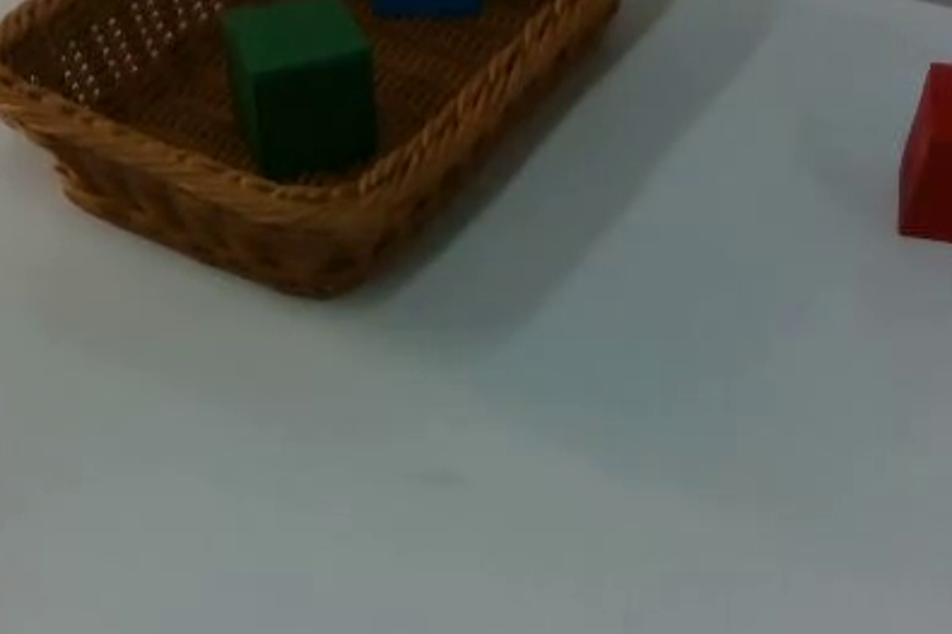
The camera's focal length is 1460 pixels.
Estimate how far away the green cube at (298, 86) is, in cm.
58.4
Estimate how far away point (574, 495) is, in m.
0.505
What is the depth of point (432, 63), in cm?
65.6
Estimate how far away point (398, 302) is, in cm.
57.1
